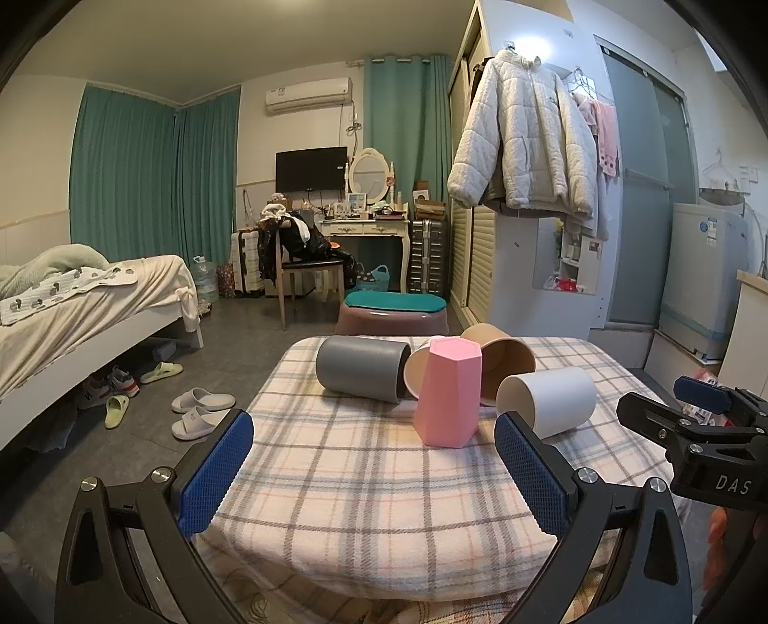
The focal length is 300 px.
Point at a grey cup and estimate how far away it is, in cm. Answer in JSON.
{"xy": [363, 367], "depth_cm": 32.4}
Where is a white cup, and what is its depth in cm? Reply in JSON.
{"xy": [546, 396], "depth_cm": 23.5}
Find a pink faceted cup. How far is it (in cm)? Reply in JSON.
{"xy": [448, 392], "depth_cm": 25.2}
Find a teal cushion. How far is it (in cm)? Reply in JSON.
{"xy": [395, 302], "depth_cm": 90.4}
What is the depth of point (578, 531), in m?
0.043
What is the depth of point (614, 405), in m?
0.293
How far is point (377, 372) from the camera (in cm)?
31.7
